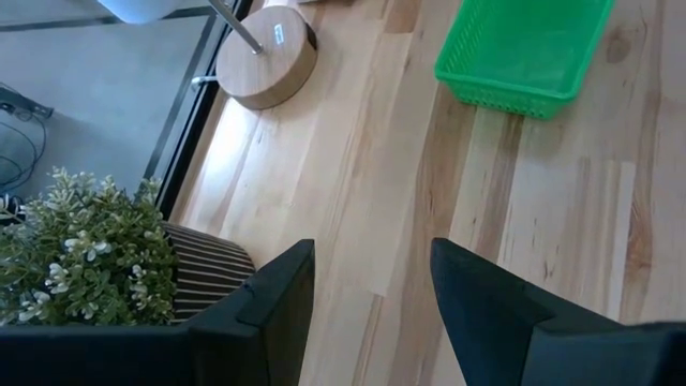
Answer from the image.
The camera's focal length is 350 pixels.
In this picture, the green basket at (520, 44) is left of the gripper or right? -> right
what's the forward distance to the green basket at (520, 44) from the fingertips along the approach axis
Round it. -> 29 centimeters
